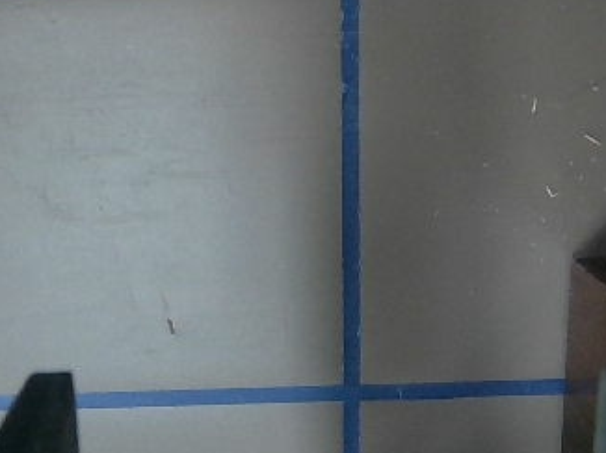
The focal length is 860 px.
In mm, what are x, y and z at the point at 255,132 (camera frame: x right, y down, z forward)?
(-25, -50, 459)

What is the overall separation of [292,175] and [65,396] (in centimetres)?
33.6

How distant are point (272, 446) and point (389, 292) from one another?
0.367 feet

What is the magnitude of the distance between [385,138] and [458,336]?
12.0 cm

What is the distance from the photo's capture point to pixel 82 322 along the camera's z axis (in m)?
0.476

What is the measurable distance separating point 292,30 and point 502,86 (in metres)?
0.116

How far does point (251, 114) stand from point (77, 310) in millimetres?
146

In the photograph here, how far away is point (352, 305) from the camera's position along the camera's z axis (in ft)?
1.584

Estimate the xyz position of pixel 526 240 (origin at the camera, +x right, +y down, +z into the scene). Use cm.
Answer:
(12.3, 0.7, 47.9)

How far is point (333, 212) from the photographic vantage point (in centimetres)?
46.9

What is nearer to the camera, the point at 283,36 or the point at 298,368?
the point at 283,36

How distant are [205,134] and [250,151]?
2.6cm

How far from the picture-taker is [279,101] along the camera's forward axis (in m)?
0.455

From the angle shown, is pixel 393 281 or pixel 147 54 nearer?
pixel 147 54

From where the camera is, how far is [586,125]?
467 mm

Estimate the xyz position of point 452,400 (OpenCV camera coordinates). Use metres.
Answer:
(0.084, 0.098, 0.499)

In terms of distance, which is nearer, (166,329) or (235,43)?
(235,43)

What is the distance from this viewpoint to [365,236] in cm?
47.5

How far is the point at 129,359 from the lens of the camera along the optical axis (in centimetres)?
48.3

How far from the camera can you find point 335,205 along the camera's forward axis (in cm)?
46.8

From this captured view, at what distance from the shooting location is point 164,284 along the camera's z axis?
0.474 metres
